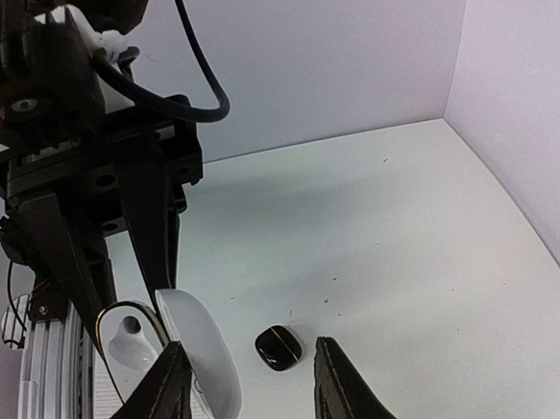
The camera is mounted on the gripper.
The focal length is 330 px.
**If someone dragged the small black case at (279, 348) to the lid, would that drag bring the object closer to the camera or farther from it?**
closer

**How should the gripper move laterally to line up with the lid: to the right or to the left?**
left

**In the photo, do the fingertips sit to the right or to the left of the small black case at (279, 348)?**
left

